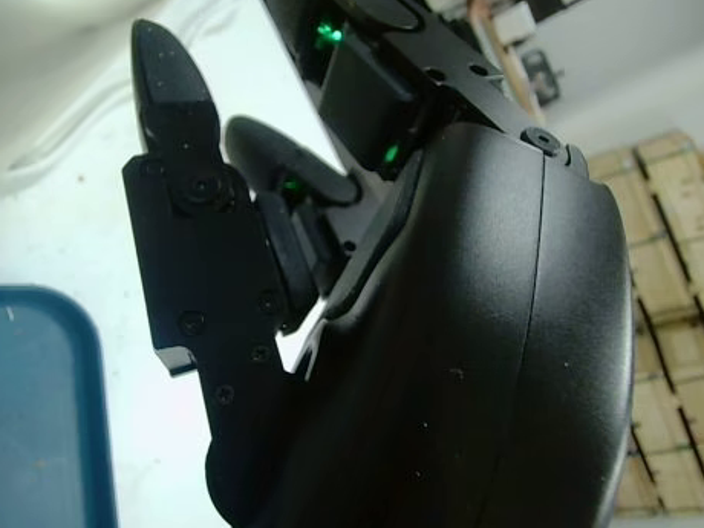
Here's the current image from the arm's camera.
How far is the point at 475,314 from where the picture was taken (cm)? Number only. 6.5
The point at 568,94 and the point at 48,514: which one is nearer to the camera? point at 48,514
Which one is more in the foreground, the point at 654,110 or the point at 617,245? point at 617,245
